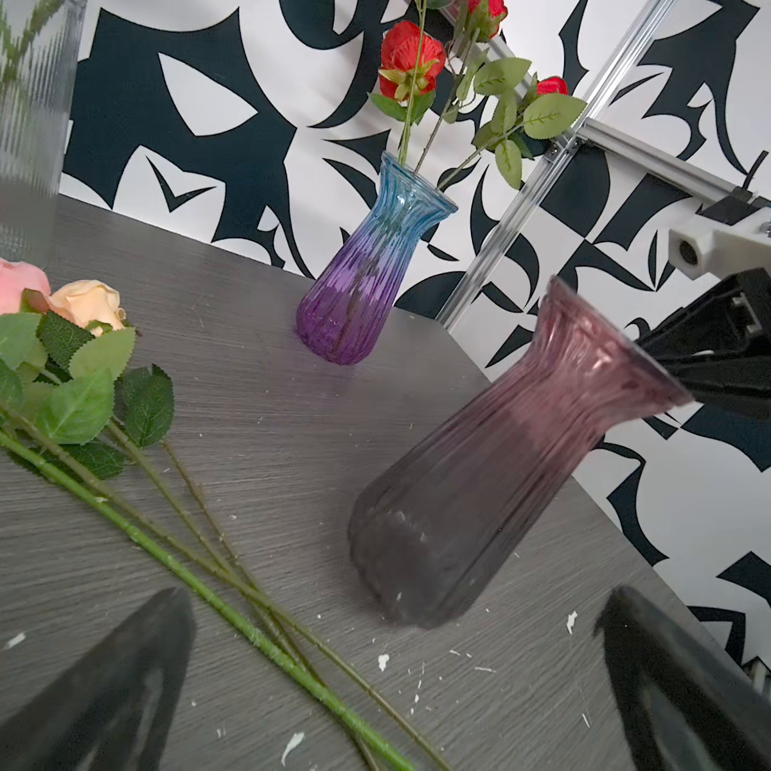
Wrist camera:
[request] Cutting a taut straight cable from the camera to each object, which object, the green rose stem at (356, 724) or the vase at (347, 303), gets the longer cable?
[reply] The vase
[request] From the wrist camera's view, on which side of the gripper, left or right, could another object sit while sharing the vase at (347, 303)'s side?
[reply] Left
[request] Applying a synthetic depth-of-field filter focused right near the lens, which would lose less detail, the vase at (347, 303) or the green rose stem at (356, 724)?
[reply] The green rose stem
